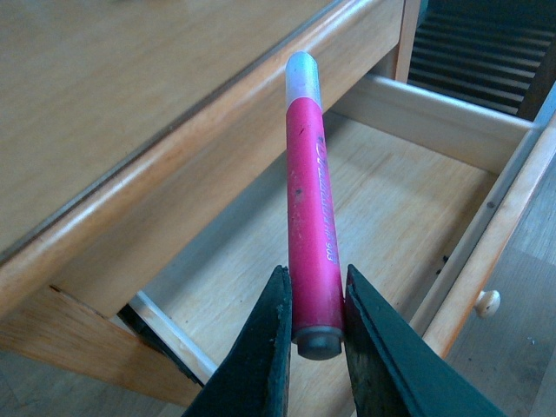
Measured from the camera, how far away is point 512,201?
0.788 feet

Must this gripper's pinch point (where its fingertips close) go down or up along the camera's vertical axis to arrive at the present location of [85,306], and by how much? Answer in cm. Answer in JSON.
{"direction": "down", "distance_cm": 3.6}

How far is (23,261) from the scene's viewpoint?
0.155 m

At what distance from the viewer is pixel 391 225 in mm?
361

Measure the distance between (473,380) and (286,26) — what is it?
570 mm

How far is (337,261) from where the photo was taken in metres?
0.103

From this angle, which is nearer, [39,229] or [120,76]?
[39,229]

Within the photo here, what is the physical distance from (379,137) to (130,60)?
30.0cm

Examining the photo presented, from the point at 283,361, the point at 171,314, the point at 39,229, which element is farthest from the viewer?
the point at 171,314

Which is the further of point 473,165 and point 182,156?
point 473,165

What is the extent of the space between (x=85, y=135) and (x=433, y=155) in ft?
1.179

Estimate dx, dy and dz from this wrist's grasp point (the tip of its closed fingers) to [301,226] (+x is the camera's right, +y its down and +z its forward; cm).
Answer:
(-0.3, -1.4, 0.5)

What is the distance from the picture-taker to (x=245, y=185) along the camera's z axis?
0.273 metres

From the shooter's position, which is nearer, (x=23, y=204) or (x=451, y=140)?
(x=23, y=204)

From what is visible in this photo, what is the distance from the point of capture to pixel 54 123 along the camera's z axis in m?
0.213

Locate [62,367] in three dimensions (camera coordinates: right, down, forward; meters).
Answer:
(-0.133, 0.096, 0.212)

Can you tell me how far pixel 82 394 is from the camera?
63.1 cm

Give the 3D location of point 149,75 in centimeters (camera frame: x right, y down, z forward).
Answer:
(-8.5, -9.2, 23.0)

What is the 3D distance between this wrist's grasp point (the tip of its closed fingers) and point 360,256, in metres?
0.254

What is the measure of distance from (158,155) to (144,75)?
0.270ft

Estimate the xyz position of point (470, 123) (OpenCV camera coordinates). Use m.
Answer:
(0.199, -0.093, 0.356)

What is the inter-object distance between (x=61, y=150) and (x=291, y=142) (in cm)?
14.4

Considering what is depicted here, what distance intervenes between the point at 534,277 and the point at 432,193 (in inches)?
15.62

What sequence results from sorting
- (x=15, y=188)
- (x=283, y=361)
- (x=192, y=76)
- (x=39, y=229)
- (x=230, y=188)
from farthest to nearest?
(x=230, y=188) → (x=192, y=76) → (x=15, y=188) → (x=39, y=229) → (x=283, y=361)

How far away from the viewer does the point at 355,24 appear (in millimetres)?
275

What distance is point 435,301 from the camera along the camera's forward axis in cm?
23.5

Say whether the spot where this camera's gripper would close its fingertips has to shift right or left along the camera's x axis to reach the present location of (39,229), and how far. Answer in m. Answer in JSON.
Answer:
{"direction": "left", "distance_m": 0.123}
